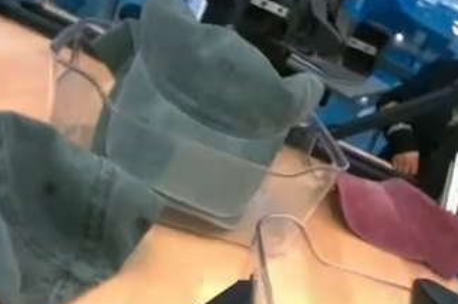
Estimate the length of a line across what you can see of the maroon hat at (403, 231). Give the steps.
True size ≈ 8.5 cm
Edge pixels: (393, 253), (423, 193)
Size in the image = √((423 - 393)² + (253 - 193)²) = 67 px
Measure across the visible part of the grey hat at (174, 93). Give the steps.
True size ≈ 20.6 cm
Edge pixels: (95, 40), (272, 160)
Size in the image = √((272 - 95)² + (160 - 40)²) = 214 px
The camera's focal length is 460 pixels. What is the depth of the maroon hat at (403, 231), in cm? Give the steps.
Depth = focal length × true size / size in the image = 460 × 8.5 / 67 = 58.4 cm
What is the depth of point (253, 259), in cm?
42.2
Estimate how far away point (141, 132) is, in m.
0.377
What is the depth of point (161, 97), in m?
0.395
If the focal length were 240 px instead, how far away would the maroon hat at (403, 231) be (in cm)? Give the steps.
Depth = focal length × true size / size in the image = 240 × 8.5 / 67 = 30.4 cm
